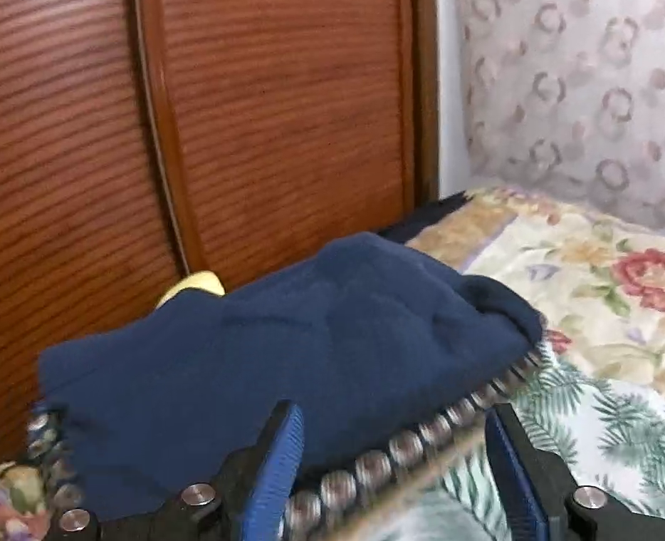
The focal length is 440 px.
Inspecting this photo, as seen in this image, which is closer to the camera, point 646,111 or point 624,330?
point 624,330

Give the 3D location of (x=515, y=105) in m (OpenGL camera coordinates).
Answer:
(0.808, 0.767, -1.785)

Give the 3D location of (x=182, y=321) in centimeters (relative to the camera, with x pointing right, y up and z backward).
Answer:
(-9.1, -2.9, -25.3)

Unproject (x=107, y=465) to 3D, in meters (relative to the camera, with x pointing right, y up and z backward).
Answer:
(-0.118, -0.096, -0.188)

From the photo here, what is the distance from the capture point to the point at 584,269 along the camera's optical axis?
36.22 inches

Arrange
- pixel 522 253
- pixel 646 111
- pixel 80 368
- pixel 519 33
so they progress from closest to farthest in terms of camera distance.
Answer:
pixel 80 368, pixel 522 253, pixel 646 111, pixel 519 33

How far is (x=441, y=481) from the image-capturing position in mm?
255

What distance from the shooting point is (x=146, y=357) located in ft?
0.770

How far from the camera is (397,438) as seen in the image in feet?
0.656

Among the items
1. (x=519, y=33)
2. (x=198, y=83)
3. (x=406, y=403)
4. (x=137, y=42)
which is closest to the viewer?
(x=406, y=403)

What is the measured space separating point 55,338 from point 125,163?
0.326 m

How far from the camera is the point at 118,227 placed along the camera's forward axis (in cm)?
71.0

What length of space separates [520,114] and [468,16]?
1.755 feet

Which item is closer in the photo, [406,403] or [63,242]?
[406,403]

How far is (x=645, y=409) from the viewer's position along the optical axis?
1.644ft

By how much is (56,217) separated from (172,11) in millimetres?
385

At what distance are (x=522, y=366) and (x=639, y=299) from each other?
2.589ft

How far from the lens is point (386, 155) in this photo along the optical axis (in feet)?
3.726

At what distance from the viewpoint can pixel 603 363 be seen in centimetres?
65.1

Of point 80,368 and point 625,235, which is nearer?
point 80,368

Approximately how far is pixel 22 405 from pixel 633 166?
212.3 cm

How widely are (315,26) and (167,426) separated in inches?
34.30

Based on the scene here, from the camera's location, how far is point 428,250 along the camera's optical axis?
0.984 m
